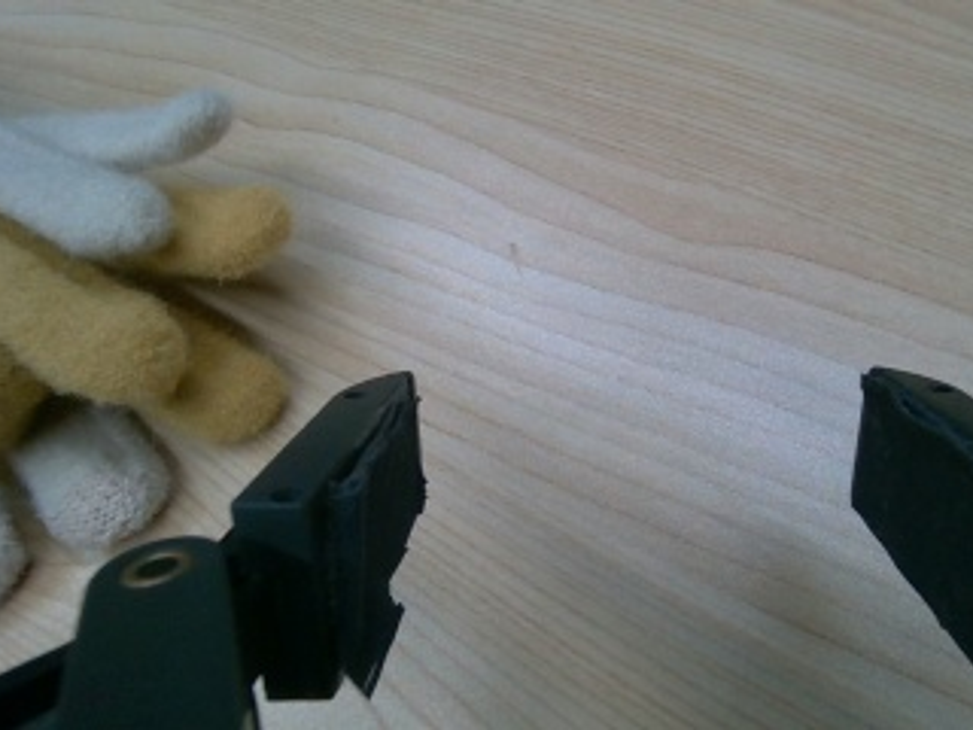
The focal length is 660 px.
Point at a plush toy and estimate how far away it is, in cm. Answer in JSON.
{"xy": [65, 326], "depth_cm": 12.2}
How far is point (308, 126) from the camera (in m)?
0.192
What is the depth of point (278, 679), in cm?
6.8
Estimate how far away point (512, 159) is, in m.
0.178
